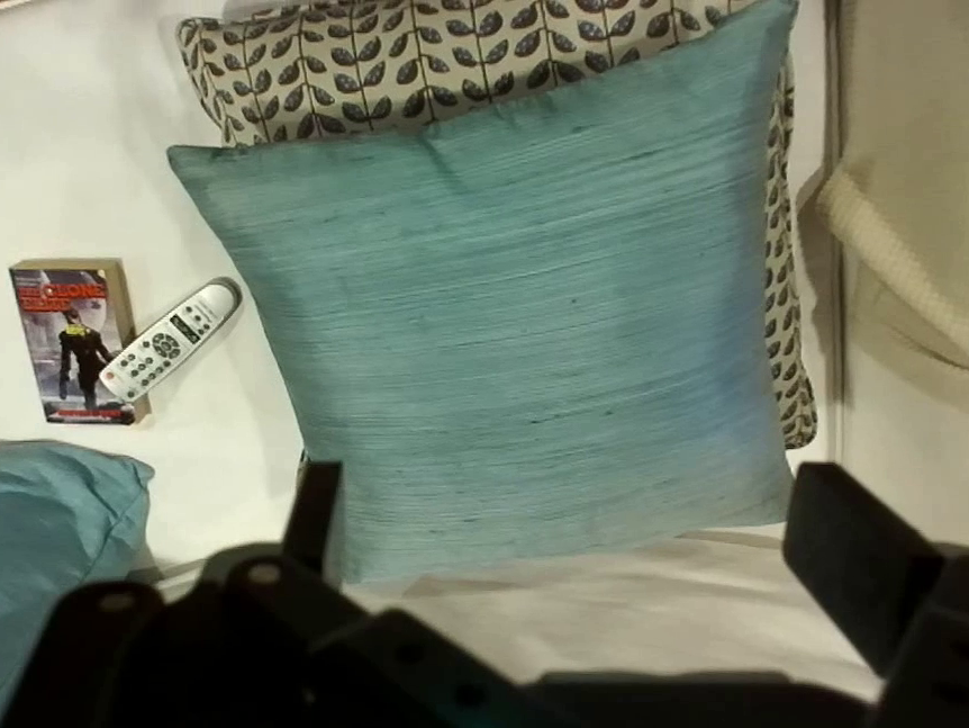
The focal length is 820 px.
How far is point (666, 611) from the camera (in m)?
0.754
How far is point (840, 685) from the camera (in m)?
0.681
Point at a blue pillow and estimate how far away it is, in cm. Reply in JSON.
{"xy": [498, 260], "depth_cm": 49.2}
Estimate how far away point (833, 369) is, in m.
0.774
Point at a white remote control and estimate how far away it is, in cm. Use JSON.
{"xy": [189, 324], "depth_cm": 82.4}
